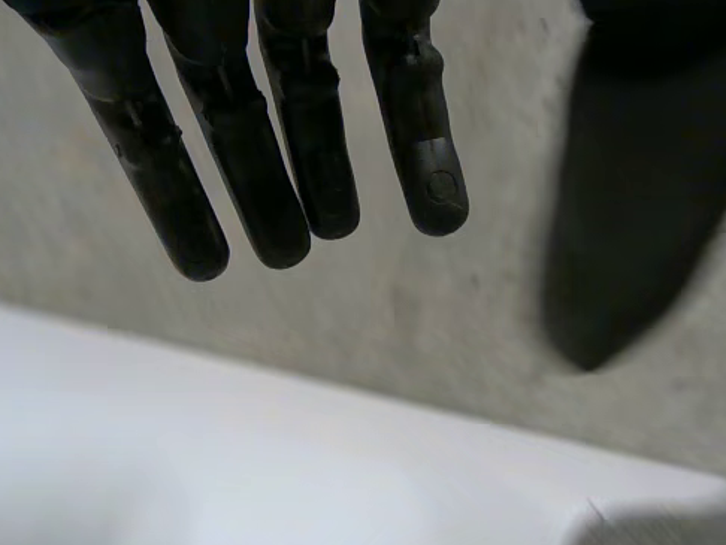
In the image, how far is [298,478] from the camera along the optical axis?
1.342ft

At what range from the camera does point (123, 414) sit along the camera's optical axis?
422 mm

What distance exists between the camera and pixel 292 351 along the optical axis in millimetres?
615

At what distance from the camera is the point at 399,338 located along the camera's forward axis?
2.084ft

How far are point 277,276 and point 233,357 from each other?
9.5 centimetres

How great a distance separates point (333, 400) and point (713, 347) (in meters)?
0.49

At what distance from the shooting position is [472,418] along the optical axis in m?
0.66

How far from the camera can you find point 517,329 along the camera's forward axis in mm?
659

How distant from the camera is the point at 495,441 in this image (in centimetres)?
61.0

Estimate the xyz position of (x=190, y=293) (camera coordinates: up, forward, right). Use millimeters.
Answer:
(-21, 587, -169)

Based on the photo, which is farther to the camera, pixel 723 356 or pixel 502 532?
pixel 723 356

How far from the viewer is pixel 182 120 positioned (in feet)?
1.84

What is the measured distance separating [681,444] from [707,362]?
114mm

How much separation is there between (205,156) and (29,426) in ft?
0.96

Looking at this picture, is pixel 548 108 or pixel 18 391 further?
pixel 548 108

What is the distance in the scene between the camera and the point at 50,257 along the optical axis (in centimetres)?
56.0

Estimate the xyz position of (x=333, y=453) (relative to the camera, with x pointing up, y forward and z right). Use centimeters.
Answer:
(-14.6, 46.6, -2.3)

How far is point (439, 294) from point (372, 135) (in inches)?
7.16

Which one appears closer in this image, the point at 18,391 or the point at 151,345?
the point at 18,391

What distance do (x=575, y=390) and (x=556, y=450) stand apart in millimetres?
82

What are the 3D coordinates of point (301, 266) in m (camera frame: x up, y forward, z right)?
(0.005, 0.603, -0.062)
